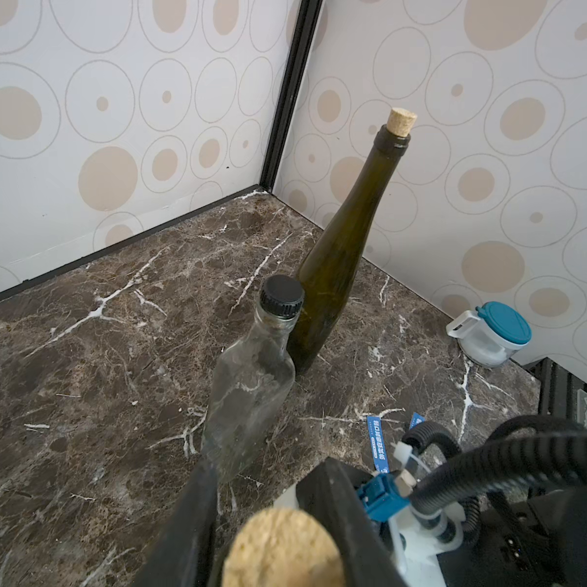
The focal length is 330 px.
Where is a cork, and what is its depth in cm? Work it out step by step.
Pixel: (283, 551)
Edge pixels: (230, 547), (336, 547)
Span in the image = 336 − 230 = 106 px
Physical span ≈ 2.0 cm
Distance from the camera = focal length × physical span ÷ span in the image = 330 × 2.0 ÷ 106 = 6.2 cm
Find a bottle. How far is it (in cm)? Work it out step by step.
Pixel: (254, 373)
Edge pixels: (217, 360), (287, 394)
Span in the image = √((287 − 217)² + (394 − 360)²) = 78 px
Physical span ≈ 6.3 cm
Distance from the camera = focal length × physical span ÷ span in the image = 330 × 6.3 ÷ 78 = 26.7 cm
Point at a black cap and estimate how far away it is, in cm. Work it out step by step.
Pixel: (283, 292)
Edge pixels: (262, 287), (302, 303)
Span in the image = √((302 − 262)² + (303 − 287)²) = 43 px
Physical span ≈ 2.7 cm
Distance from the camera = focal length × physical span ÷ span in the image = 330 × 2.7 ÷ 43 = 20.7 cm
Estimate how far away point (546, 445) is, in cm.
7.2
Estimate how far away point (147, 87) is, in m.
0.50
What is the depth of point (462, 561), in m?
0.16
